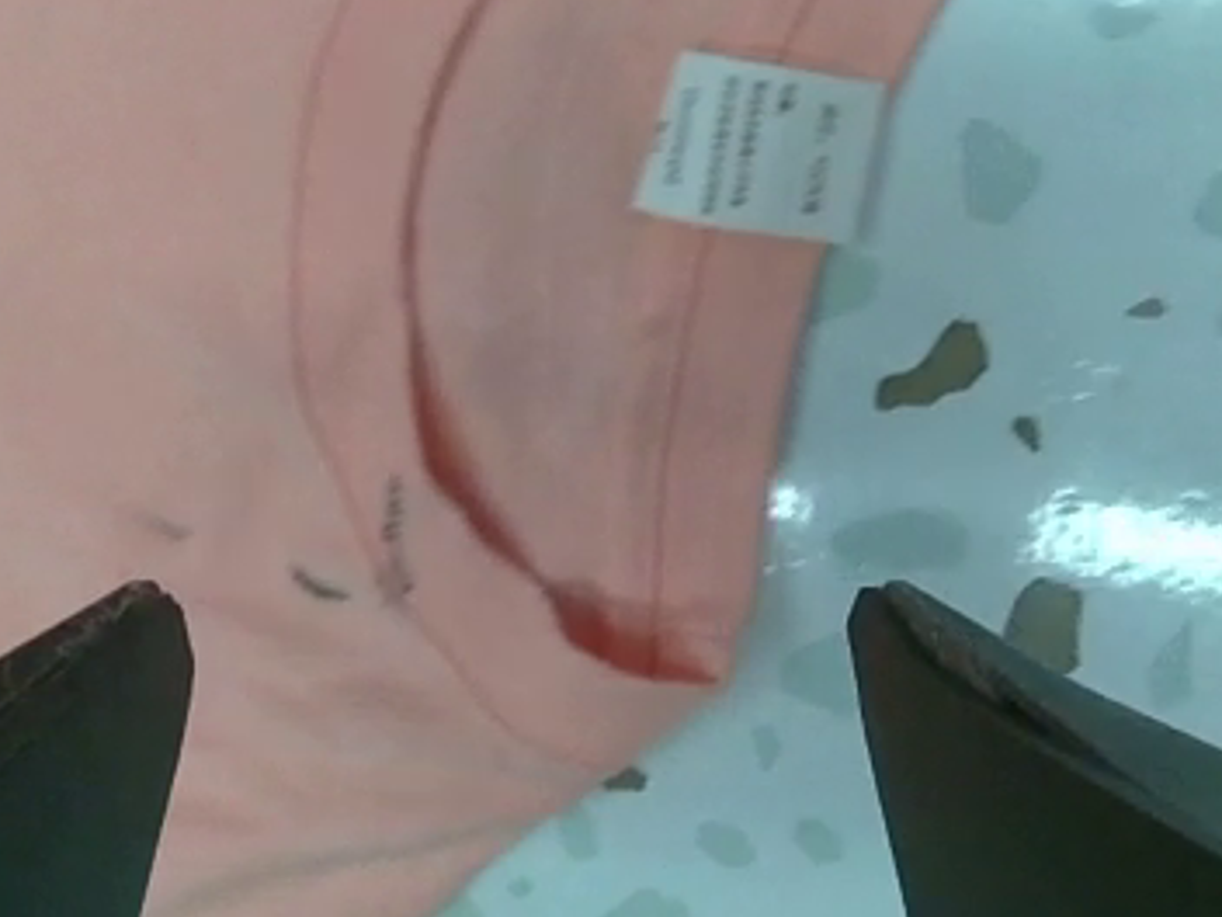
distance from the white label at (x=758, y=144) to the pink cloth at (x=26, y=74)?
(1) 21 inches (2) 3 inches (3) 5 inches (4) 10 inches
(3)
